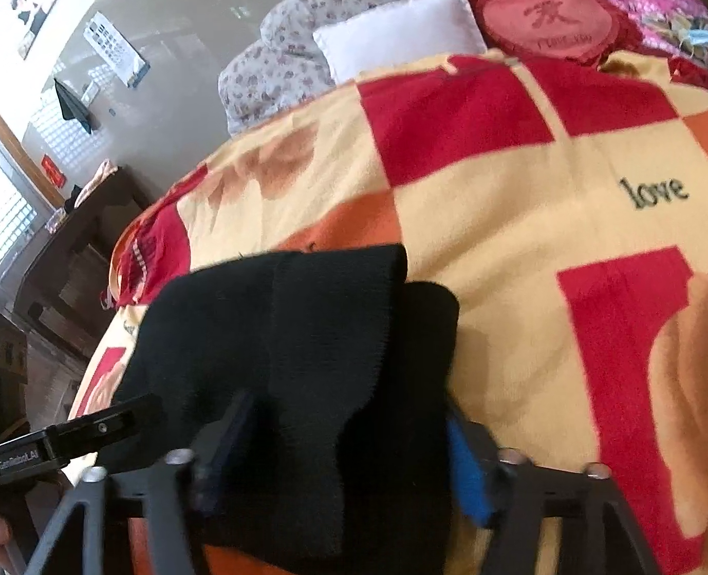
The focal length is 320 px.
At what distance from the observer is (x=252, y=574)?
0.096 m

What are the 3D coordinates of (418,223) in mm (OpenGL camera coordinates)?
(39, 39, -187)

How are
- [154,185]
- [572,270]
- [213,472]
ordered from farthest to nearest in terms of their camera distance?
[154,185], [572,270], [213,472]

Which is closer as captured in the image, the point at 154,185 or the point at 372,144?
the point at 372,144

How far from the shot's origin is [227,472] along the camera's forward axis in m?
0.074

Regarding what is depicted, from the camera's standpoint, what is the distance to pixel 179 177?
1.447m

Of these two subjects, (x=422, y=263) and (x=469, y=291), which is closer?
(x=469, y=291)

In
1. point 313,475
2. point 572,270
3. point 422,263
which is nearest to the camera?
point 313,475

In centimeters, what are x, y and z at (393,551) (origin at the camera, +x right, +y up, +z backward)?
(1.5, -8.7, -7.8)

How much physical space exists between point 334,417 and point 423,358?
4.1 cm

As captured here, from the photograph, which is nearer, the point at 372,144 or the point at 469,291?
the point at 469,291

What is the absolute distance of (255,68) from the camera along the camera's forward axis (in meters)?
0.761

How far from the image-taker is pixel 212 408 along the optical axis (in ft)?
0.402

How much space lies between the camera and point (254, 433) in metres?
0.100

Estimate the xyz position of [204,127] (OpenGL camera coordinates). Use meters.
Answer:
(-0.670, 0.753, -1.210)

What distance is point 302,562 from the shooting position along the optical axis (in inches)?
3.25

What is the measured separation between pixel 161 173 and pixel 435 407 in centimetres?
183.9

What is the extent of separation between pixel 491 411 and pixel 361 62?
74.2 cm

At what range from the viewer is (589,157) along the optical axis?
156mm

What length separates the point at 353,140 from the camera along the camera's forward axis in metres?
0.229

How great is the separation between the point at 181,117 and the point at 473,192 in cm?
151.5

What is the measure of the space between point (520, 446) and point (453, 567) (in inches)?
2.07

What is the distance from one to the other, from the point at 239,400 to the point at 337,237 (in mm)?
130
